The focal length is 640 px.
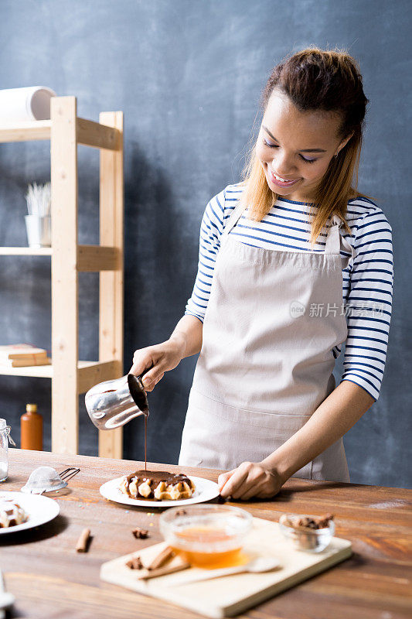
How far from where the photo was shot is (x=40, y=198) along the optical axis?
9.27ft

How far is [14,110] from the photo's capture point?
276 centimetres

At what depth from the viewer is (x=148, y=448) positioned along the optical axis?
2961 millimetres

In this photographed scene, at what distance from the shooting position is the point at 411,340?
8.39ft

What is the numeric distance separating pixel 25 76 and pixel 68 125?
68cm

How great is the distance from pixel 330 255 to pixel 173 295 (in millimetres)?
1352

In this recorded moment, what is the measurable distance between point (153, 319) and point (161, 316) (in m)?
0.04

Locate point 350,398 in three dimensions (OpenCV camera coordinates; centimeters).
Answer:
(33, 20, 148)

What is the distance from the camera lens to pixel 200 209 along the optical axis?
284 centimetres

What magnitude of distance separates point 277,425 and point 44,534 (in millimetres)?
720

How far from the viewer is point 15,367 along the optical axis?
2.79 meters

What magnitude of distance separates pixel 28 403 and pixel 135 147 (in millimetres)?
1333

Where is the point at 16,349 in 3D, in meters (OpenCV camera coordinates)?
(-0.84, 0.18, 2.87)

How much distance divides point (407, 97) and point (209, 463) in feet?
5.43

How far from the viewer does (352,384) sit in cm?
150

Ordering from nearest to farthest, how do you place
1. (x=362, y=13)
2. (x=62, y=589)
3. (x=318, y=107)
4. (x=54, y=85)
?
(x=62, y=589) → (x=318, y=107) → (x=362, y=13) → (x=54, y=85)

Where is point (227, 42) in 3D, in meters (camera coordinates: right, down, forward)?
(0.09, -1.14, 2.74)

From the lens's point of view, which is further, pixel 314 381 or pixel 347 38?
pixel 347 38

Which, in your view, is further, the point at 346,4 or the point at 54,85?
the point at 54,85

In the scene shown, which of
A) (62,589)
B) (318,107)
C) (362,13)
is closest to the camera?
(62,589)

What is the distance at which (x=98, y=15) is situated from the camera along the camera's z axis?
115 inches

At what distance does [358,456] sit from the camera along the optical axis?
2.66m

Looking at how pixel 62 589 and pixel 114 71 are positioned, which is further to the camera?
pixel 114 71
